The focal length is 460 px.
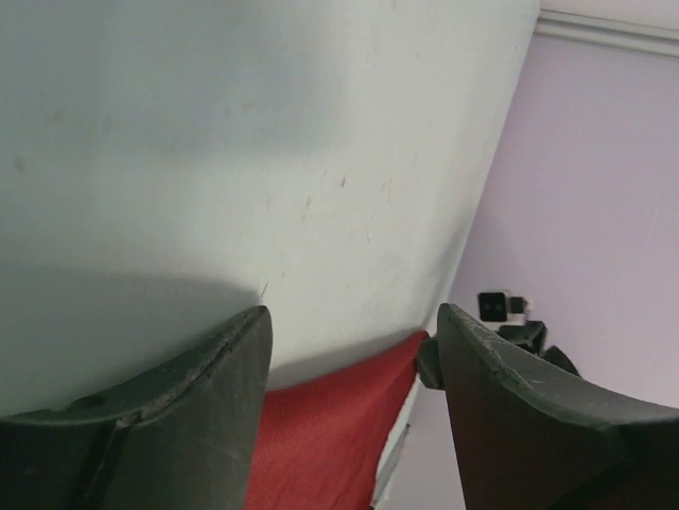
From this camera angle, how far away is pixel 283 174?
0.134 metres

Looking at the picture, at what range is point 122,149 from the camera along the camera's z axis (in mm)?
80

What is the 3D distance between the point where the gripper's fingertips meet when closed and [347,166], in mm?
59

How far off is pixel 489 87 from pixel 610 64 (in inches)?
14.08

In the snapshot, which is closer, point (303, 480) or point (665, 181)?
point (303, 480)

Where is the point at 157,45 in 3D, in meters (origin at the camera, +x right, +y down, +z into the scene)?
(-0.032, -0.036, 0.080)

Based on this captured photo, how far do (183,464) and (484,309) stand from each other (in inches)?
22.68

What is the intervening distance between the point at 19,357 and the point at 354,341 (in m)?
0.210

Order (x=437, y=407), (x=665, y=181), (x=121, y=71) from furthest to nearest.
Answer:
(x=437, y=407)
(x=665, y=181)
(x=121, y=71)

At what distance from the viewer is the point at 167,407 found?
0.075 m

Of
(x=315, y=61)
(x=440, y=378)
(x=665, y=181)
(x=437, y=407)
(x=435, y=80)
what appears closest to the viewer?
(x=315, y=61)

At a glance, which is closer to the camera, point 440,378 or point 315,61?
point 315,61

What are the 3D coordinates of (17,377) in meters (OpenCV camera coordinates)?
(-0.053, 0.020, 0.076)

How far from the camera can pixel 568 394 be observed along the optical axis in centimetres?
7.3

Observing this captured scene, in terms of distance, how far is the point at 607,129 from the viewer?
0.672m

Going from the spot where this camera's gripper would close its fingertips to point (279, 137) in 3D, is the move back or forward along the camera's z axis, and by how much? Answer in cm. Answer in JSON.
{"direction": "back", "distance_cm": 2.4}

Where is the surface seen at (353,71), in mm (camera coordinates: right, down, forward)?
(5, -62, 154)

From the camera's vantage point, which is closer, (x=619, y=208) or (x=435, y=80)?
(x=435, y=80)

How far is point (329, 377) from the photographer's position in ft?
0.788

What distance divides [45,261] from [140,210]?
2.0 centimetres

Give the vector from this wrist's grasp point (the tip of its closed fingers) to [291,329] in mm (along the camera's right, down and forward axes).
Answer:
(-22, 10, 27)

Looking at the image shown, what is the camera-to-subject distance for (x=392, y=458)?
0.772 metres

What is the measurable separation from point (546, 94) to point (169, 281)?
738 mm

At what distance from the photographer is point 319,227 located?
0.170 meters

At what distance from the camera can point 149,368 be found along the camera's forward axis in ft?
0.347

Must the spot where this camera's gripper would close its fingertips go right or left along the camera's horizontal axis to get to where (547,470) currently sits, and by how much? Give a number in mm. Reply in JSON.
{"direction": "right", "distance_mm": 27}
